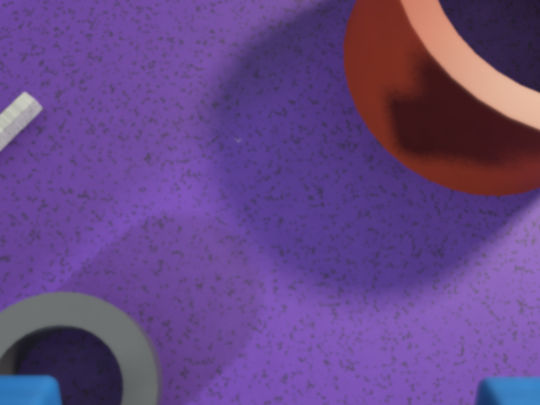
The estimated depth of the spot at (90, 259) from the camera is 158 mm.
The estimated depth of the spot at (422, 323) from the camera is 164 mm.
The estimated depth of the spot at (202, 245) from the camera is 163 mm.
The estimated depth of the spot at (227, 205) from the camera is 167 mm.
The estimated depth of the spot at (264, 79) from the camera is 180 mm.
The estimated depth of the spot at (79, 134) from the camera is 168 mm.
